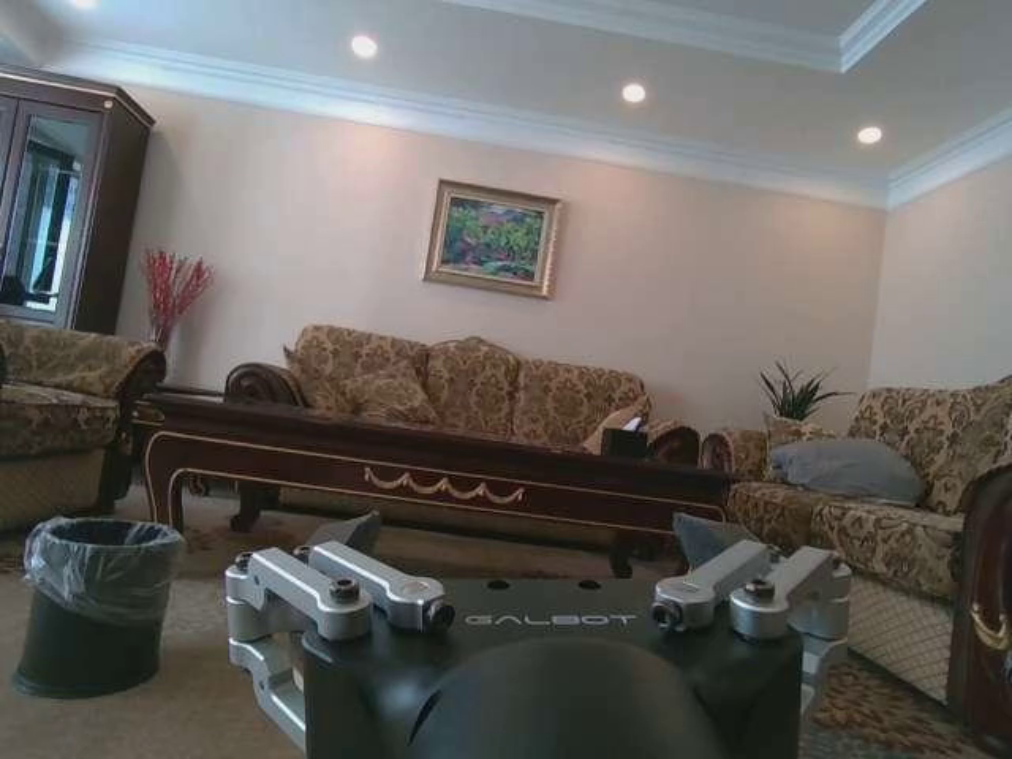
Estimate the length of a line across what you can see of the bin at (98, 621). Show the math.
Physical size ~ 33.6 cm
Endpoints: (93, 696), (106, 520)
Size in the image = sqrt((106 - 93)**2 + (696 - 520)**2) = 176 px
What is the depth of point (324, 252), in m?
3.87
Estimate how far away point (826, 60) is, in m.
3.05
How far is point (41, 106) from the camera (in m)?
3.37
